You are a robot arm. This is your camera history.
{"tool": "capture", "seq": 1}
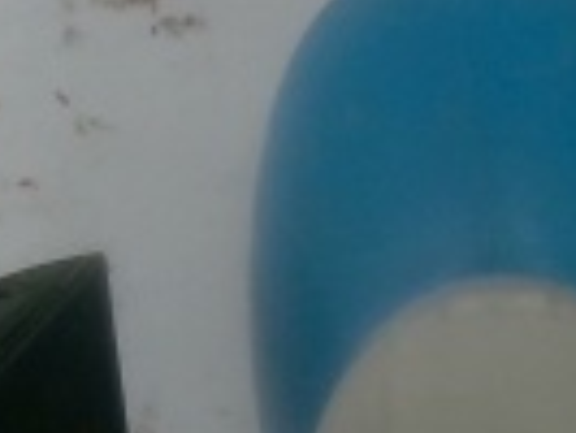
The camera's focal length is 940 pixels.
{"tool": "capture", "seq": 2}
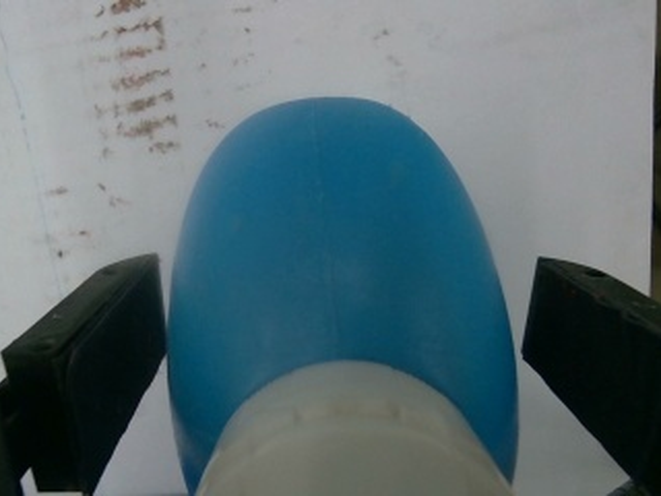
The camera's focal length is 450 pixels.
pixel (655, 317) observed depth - 8 cm
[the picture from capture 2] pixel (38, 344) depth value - 6 cm
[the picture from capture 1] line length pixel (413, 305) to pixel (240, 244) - 18 cm
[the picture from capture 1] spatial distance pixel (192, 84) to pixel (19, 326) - 17 cm
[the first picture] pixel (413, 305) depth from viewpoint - 8 cm
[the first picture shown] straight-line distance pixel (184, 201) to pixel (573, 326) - 20 cm
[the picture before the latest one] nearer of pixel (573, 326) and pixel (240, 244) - pixel (573, 326)
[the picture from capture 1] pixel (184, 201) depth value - 26 cm
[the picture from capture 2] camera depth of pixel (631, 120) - 22 cm
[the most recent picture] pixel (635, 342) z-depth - 7 cm
